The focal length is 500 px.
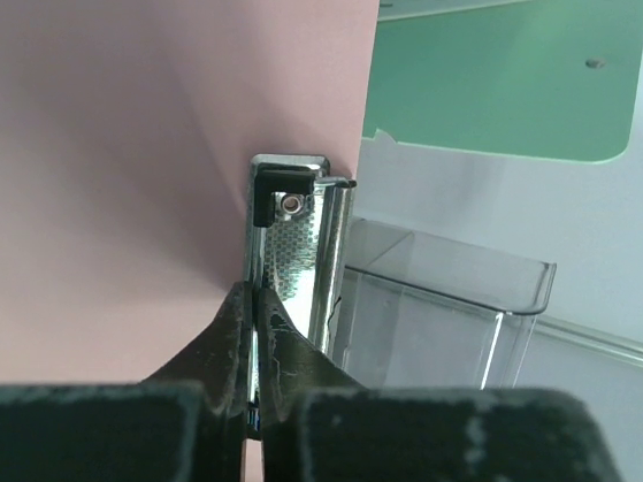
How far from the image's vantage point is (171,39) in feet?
0.386

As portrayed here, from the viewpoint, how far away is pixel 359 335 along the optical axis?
0.518 metres

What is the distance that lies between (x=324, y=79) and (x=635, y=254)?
71.2cm

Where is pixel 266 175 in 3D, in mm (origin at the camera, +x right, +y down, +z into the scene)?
(-15, -17, 128)

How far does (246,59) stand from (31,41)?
0.171 feet

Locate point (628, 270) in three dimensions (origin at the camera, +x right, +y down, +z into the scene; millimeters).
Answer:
(421, 41, 735)

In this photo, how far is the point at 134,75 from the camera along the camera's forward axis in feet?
0.390

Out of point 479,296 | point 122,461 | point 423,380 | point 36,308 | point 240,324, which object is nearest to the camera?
point 122,461

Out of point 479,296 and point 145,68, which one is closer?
point 145,68

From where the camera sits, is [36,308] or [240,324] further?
[36,308]

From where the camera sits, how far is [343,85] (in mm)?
129

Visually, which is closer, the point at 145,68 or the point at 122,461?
the point at 122,461

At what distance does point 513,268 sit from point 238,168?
0.470 meters

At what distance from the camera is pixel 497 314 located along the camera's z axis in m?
0.451

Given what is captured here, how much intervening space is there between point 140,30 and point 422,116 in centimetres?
16.8

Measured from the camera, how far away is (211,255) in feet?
0.461

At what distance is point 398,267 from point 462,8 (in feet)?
0.837

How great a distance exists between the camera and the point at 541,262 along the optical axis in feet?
1.877

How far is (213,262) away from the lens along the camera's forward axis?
0.142 meters

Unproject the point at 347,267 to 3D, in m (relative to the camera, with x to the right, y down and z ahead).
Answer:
(0.024, 0.026, 0.493)

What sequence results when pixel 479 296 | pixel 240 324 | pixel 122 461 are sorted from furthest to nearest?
pixel 479 296, pixel 240 324, pixel 122 461

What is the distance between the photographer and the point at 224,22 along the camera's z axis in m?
0.118

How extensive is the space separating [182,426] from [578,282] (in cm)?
86.1
